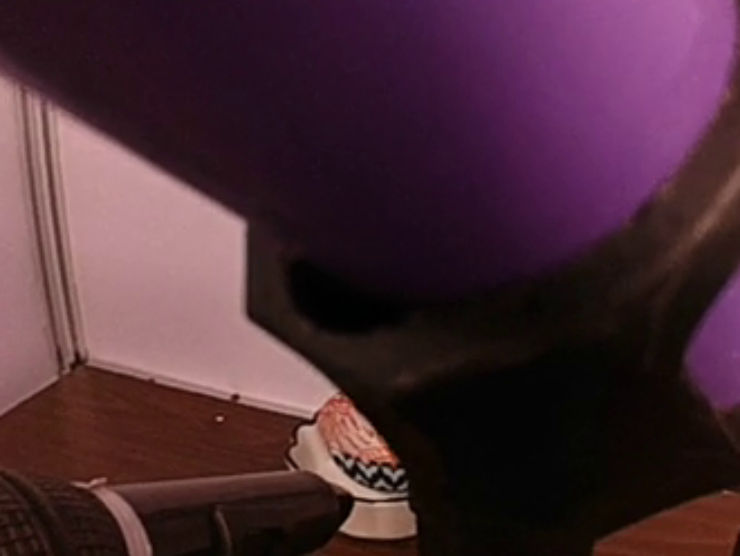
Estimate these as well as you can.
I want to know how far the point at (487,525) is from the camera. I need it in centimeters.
6.4cm or so.
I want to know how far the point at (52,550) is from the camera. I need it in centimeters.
12.6cm or so.
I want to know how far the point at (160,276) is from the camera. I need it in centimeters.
74.0cm or so.
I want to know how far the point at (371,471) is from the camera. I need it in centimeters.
49.3cm or so.
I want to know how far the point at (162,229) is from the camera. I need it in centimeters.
72.1cm or so.
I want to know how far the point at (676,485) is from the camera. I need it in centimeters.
6.3cm or so.
